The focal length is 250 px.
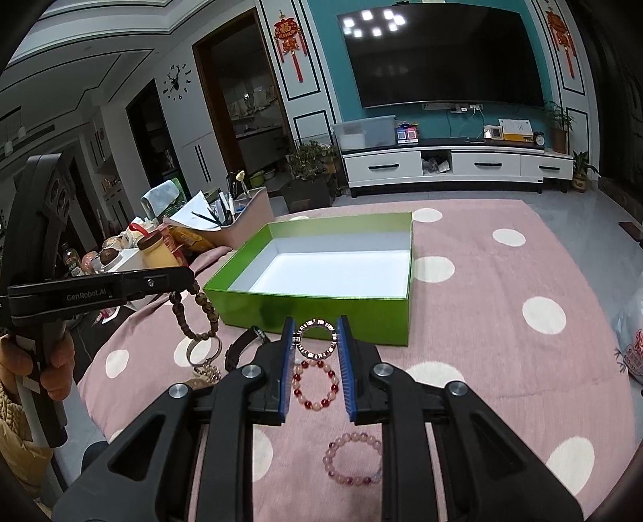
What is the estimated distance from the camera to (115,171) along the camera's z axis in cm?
267.5

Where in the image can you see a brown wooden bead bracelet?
(197, 313)

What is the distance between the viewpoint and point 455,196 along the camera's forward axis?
62.09 inches

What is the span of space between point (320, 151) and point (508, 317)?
1998 millimetres

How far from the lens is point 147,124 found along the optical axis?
2.877 meters

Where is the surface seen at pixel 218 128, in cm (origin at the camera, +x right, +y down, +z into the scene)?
(-112.3, -149.1, 233.4)

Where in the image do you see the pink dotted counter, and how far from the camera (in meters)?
[502, 361], 0.193 meters

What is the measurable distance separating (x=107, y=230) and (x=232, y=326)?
4549mm

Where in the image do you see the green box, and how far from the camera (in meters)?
[326,281], 0.396 meters

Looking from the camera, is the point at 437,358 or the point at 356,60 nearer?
the point at 437,358

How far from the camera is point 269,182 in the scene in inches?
135.56

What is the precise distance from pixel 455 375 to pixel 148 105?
14.571ft

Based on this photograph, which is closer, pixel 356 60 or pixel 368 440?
pixel 368 440

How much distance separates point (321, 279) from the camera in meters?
0.404

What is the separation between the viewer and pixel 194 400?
2.60 inches

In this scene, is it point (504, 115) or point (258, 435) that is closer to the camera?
point (258, 435)

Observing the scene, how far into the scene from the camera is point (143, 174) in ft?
9.882

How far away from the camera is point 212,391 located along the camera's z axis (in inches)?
2.77

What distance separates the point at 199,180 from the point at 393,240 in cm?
308.2

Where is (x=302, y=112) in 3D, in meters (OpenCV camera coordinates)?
(-0.141, -1.349, 1.956)
